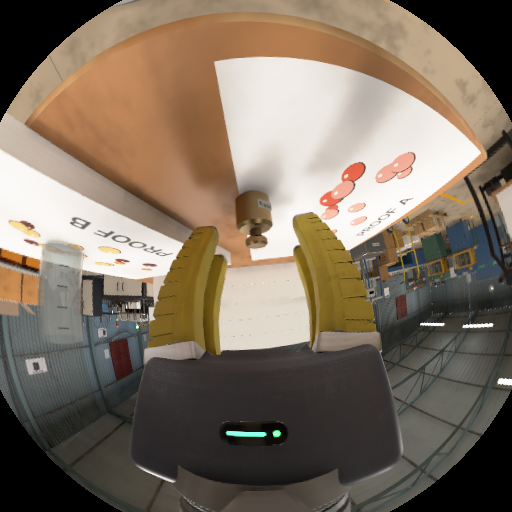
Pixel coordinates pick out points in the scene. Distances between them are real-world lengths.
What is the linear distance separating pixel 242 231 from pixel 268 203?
0.103ft

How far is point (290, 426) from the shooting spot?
30mm

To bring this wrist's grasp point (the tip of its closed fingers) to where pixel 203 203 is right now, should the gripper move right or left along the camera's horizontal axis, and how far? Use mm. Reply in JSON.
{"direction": "left", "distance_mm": 48}

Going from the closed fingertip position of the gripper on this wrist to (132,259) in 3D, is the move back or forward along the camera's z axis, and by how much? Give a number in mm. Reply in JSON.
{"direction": "forward", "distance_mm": 59}

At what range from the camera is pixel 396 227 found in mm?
2831

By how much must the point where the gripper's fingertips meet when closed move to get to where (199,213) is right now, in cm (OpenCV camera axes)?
(-5.7, -3.2, 1.6)

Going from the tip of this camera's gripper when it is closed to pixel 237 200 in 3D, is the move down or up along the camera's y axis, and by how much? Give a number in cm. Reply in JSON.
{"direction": "up", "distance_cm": 3.6}

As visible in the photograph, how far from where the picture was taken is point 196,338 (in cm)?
6.4

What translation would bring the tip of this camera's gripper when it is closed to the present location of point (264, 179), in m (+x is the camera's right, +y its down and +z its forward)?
(0.005, -0.048, -0.023)

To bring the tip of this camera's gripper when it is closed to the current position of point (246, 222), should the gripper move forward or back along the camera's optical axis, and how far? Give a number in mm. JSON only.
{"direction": "back", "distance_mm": 18}

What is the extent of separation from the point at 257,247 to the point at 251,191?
0.046m

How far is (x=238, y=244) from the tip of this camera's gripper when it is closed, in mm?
128

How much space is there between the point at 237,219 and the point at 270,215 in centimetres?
2.6

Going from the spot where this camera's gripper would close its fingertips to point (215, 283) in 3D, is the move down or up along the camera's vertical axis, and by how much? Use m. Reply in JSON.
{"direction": "down", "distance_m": 0.031}

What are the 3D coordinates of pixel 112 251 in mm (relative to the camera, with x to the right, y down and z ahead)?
(-177, -6, 164)

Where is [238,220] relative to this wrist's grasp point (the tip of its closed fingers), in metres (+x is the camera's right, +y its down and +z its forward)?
(-0.015, -0.018, -0.013)

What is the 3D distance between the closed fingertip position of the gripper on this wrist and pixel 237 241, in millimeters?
114

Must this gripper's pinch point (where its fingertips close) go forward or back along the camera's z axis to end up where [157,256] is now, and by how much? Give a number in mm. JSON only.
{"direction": "forward", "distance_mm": 61}

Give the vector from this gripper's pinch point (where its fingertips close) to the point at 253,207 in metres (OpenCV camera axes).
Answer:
(-0.003, -0.027, -0.018)

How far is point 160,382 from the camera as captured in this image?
0.043 metres
